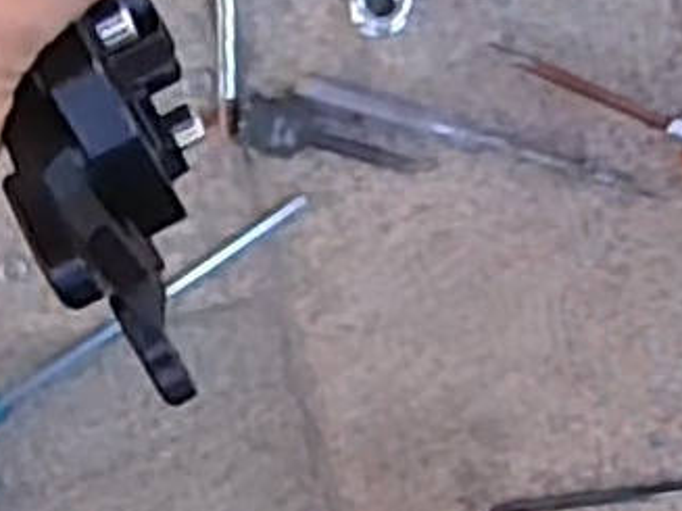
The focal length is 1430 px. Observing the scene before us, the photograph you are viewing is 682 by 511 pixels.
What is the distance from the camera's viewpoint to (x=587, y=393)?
61.1cm

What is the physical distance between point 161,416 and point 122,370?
2.5 centimetres

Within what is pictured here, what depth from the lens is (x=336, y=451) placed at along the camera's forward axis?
0.607 metres

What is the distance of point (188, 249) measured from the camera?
612 mm

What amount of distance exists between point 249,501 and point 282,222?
4.63 inches

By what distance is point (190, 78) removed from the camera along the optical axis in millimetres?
620

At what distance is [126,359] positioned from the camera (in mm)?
605

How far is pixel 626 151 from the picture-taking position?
2.039 ft

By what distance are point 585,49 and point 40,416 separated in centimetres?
27.9

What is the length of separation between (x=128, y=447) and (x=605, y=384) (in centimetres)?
20.3

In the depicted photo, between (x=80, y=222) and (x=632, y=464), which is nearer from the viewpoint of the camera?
(x=80, y=222)

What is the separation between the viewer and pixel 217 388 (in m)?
0.607

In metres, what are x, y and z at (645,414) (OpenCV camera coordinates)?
(0.131, 0.068, 0.610)

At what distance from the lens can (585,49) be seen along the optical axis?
62.4 cm

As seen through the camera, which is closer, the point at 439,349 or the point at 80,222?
the point at 80,222

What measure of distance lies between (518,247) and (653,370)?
0.079m

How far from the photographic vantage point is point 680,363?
0.611 metres

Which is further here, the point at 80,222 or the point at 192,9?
the point at 192,9

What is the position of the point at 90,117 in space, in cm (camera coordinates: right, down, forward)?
(-5.1, -2.8, 29.7)

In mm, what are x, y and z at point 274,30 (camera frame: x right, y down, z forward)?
(-29, -98, 624)

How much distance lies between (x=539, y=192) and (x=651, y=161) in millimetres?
53
